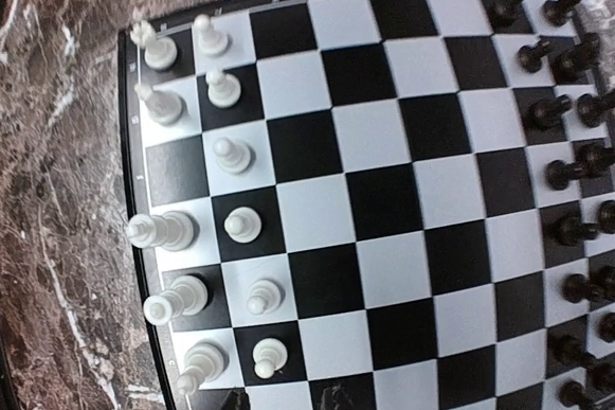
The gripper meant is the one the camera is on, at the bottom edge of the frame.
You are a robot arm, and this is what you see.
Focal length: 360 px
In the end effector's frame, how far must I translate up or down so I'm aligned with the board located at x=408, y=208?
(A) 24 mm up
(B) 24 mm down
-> A
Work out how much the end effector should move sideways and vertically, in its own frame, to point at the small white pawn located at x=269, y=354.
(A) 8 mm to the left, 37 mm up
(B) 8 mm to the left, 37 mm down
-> B
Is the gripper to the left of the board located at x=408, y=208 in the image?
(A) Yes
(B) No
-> A
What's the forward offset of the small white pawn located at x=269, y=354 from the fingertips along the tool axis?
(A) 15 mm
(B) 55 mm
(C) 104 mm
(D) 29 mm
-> B
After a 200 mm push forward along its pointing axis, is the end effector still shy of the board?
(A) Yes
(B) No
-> B
